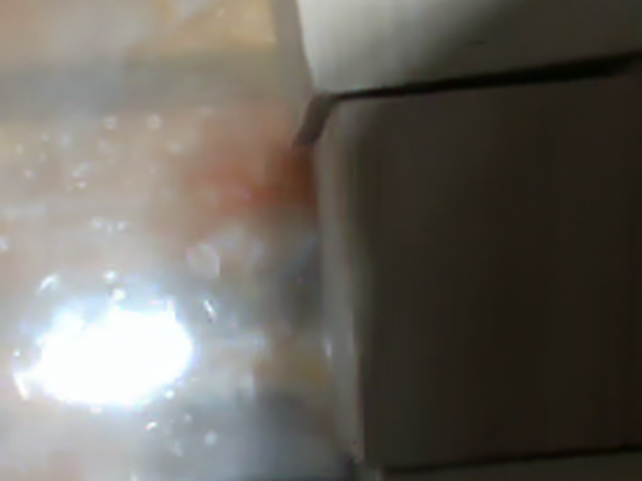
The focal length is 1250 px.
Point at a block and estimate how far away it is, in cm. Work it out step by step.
Location: (509, 193)
Opposite edges: (496, 90), (530, 455)
Apparent size = √((530 - 496)² + (455 - 90)²) = 367 px
Real size ≈ 5.9 cm
Depth = focal length × real size / apparent size = 1250 × 5.9 / 367 = 20.1 cm
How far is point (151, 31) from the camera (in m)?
0.258
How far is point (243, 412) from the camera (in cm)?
25.8
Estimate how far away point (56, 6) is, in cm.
25.7
